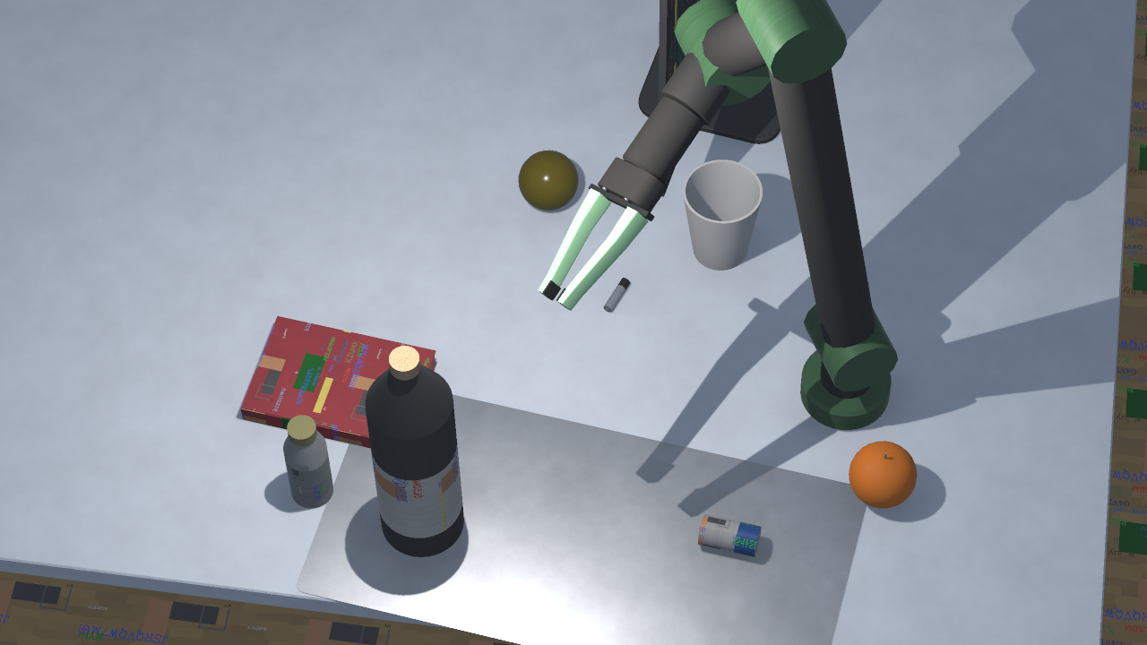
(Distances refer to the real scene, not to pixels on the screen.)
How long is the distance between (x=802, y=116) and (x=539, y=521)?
62.0 centimetres

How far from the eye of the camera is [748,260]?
10.761 ft

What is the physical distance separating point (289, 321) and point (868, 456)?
0.66 meters

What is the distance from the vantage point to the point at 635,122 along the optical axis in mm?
3394

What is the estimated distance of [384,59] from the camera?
3454 millimetres

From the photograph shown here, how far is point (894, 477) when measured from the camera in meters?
3.04

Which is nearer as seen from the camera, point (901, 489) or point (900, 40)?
point (901, 489)

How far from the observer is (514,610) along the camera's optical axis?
3.03 metres

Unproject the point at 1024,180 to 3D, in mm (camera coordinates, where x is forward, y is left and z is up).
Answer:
(3338, -517, 163)

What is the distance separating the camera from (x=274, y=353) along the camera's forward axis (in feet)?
10.47

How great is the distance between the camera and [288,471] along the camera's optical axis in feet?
10.05

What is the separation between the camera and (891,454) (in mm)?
3054

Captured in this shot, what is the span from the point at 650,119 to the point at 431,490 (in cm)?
44.8

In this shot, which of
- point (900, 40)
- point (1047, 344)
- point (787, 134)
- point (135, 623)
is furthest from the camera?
point (135, 623)

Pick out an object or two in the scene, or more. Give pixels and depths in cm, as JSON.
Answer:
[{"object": "cup", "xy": [721, 211], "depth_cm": 328.4}, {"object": "book", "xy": [320, 378], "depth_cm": 317.1}]

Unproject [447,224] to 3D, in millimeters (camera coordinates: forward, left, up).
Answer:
(3315, 143, 112)

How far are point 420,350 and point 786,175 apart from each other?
485mm

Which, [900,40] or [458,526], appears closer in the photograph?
[458,526]
